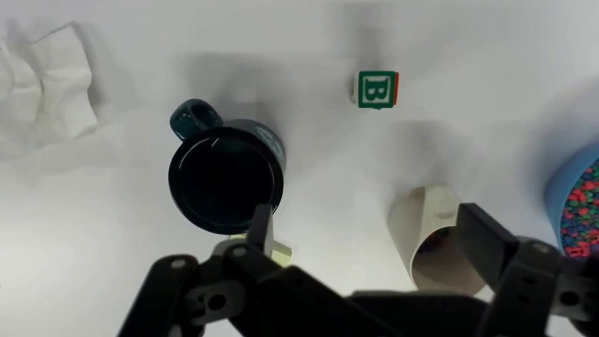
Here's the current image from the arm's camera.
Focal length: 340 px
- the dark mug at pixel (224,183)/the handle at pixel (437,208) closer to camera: the handle
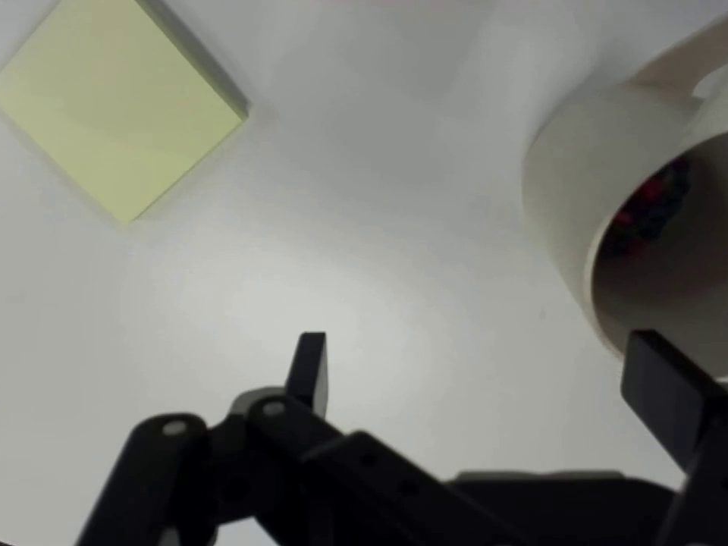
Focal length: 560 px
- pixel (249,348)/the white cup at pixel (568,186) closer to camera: the white cup at pixel (568,186)
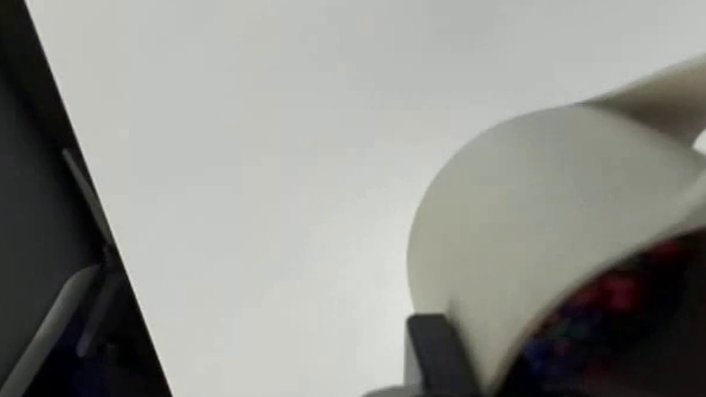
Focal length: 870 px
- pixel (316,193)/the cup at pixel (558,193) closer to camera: the cup at pixel (558,193)
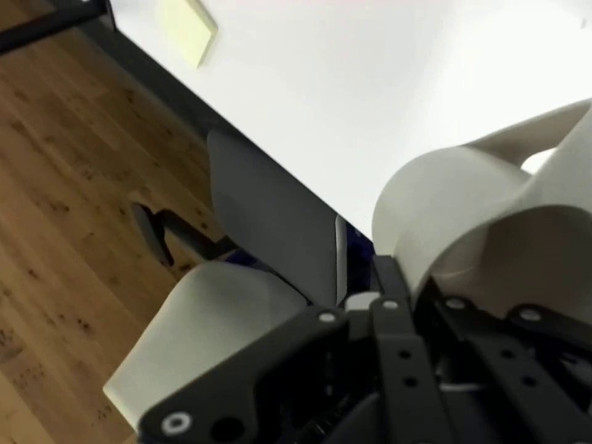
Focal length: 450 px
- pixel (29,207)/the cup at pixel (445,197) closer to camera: the cup at pixel (445,197)
